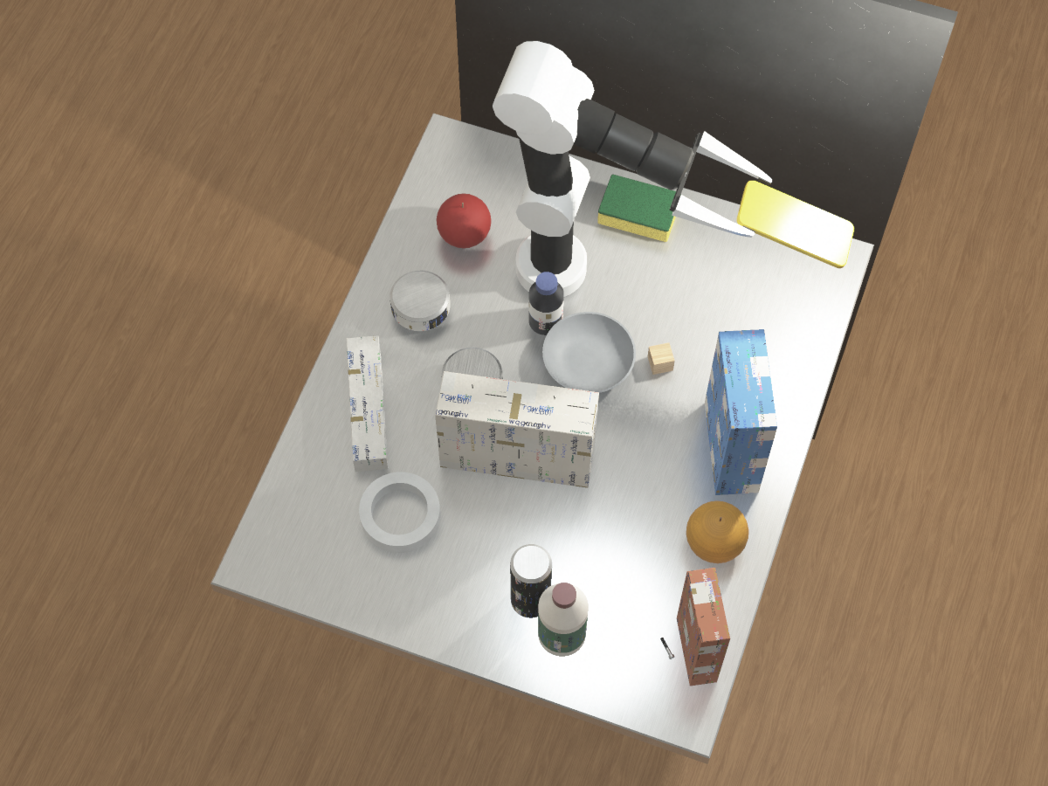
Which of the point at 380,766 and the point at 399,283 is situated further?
the point at 380,766

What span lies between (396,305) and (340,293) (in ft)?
3.671

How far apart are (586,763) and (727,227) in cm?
127.8

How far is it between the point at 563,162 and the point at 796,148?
1.717ft

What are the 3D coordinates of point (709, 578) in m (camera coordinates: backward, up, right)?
(-2.181, -0.228, 0.228)

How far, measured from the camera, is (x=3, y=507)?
3.394 m

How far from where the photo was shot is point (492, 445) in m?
2.349

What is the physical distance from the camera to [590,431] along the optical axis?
89.84 inches

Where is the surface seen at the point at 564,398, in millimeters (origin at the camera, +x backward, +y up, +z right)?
(-2304, -7, 53)

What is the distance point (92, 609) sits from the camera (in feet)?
10.825

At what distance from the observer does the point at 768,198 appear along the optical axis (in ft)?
7.482

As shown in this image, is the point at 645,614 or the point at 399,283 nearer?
the point at 645,614

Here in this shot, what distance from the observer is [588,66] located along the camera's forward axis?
106.14 inches

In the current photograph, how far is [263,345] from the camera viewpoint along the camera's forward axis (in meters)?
3.557

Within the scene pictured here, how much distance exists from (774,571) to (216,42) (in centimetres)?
169.4

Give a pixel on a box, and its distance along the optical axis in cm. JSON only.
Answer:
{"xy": [367, 403], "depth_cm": 244.0}

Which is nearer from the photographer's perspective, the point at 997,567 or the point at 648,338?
the point at 648,338

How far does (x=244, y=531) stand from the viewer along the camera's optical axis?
2392 mm
